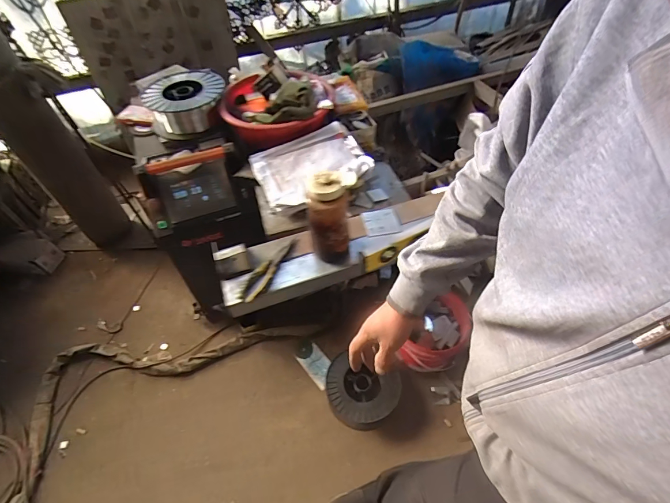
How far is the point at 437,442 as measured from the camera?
48.22 inches

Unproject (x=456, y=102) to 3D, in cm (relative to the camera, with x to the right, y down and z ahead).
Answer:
(67.2, -82.2, 201.0)

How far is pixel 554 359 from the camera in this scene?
0.29 meters

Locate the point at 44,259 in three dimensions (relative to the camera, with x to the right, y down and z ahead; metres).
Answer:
(-1.383, 0.040, 1.729)

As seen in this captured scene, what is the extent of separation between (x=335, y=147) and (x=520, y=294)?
869mm

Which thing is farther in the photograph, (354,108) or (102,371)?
(102,371)

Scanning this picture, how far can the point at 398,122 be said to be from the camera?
1.92 metres

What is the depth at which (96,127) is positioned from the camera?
2047mm

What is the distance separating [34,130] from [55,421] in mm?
1121

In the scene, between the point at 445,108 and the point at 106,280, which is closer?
the point at 106,280

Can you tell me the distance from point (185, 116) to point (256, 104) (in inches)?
9.01

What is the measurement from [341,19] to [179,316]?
6.279 ft

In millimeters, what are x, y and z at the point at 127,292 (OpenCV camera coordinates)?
(-966, 189, 1688)

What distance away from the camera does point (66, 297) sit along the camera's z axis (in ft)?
5.59

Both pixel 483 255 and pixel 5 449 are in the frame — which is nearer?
pixel 483 255

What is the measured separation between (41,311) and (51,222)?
0.60m

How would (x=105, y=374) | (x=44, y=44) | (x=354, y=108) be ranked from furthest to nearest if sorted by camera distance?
(x=44, y=44) > (x=105, y=374) > (x=354, y=108)

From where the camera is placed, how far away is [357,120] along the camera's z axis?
46.68 inches

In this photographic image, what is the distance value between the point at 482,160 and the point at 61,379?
1684mm

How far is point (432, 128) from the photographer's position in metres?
2.02

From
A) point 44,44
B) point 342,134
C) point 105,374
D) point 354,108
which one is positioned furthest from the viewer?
point 44,44

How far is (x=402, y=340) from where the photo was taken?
558 mm

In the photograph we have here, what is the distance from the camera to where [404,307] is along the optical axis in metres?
0.54
